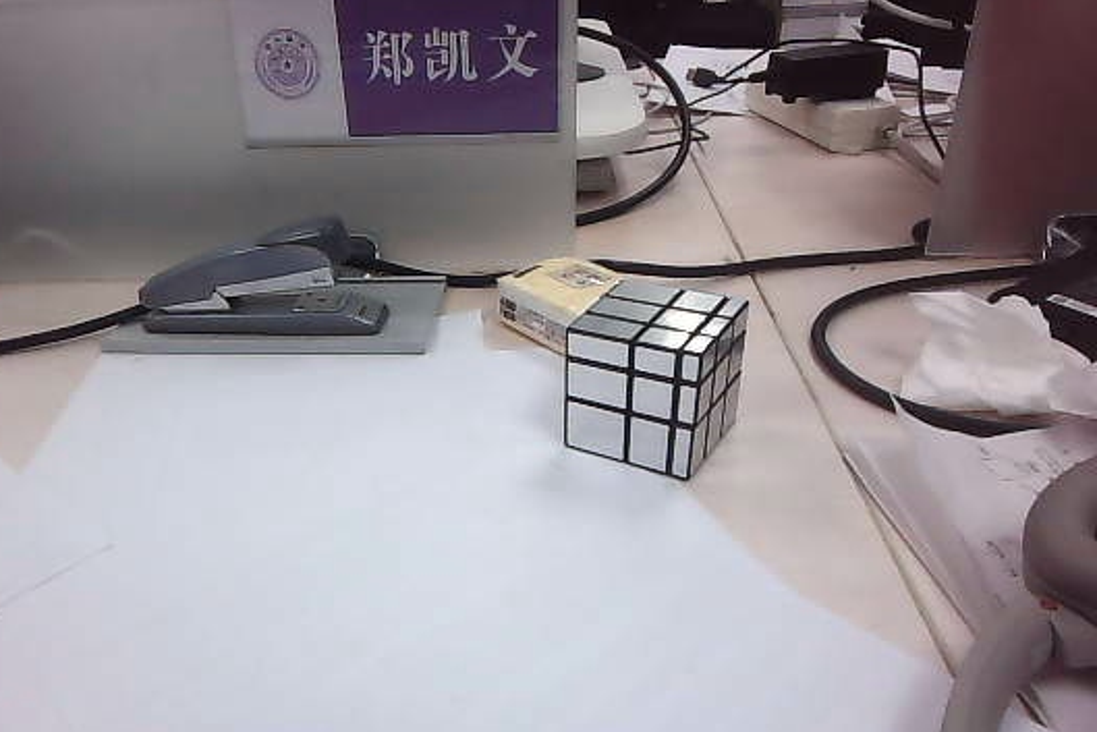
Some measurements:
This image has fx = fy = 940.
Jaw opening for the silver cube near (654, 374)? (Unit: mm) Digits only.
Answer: 76
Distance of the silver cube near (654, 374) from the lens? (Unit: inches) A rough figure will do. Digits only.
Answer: 14
